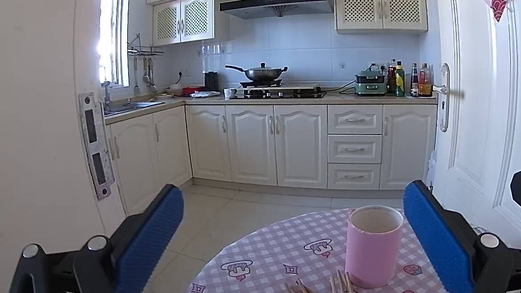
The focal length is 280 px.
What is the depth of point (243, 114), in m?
2.105
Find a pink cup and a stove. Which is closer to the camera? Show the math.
Pink cup: at (374, 263), depth ≈ 32.3 cm
Stove: at (248, 92), depth ≈ 224.4 cm
Comparison: 32.3 < 224.4
Answer: pink cup
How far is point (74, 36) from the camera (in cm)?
24.4
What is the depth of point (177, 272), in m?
1.160
